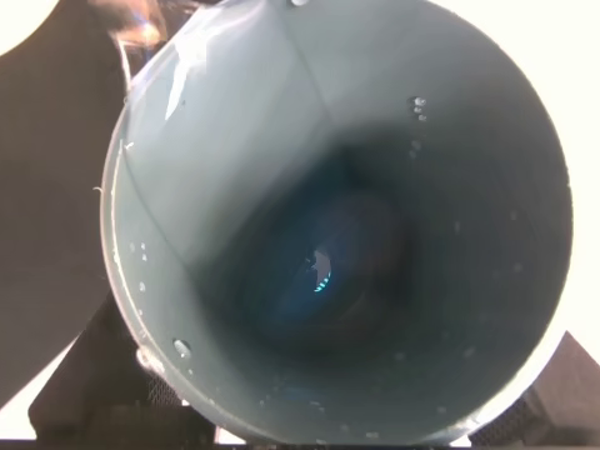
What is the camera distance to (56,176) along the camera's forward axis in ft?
0.780

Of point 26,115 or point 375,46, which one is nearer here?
point 375,46

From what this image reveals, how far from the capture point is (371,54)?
0.082 meters

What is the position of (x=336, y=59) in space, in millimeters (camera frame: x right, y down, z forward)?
(8, -34, 85)

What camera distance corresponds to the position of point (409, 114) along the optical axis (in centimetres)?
9.4

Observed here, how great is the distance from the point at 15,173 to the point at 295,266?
0.177 meters

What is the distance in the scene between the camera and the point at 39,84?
20.3 centimetres

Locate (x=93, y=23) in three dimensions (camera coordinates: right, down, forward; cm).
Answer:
(-10.9, -10.7, 20.9)

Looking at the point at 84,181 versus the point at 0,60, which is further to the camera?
the point at 84,181

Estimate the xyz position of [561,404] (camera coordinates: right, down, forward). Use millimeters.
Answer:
(43, 29, 67)

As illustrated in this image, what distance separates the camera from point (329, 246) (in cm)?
14.4

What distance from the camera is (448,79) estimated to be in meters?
0.078

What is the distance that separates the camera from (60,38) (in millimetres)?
200

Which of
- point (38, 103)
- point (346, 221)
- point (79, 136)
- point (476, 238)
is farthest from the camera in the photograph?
point (79, 136)

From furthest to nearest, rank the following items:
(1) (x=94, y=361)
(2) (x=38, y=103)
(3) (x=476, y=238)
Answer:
(2) (x=38, y=103) > (3) (x=476, y=238) > (1) (x=94, y=361)

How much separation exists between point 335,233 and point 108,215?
0.305ft

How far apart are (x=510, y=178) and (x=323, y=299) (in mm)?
80

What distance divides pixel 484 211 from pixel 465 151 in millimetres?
14

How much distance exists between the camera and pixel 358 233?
14.2 cm

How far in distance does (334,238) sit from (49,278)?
0.215 m

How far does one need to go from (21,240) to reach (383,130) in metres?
0.235

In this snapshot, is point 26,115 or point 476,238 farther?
point 26,115

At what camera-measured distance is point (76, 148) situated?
23.9cm
